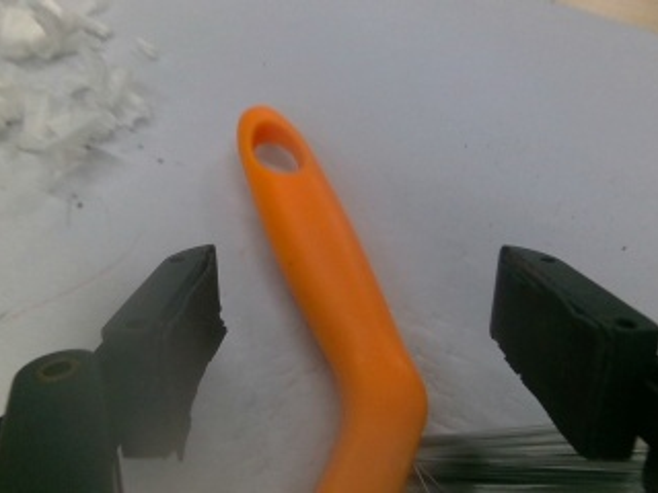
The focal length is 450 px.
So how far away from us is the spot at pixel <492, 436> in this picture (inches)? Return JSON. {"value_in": 5}
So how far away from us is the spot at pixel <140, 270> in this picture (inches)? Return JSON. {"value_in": 5}
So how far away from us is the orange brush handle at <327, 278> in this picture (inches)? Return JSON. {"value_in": 4}
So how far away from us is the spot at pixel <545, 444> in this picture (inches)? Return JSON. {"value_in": 4}
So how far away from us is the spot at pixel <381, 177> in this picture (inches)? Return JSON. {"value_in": 6}
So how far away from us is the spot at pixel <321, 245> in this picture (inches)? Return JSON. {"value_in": 4}
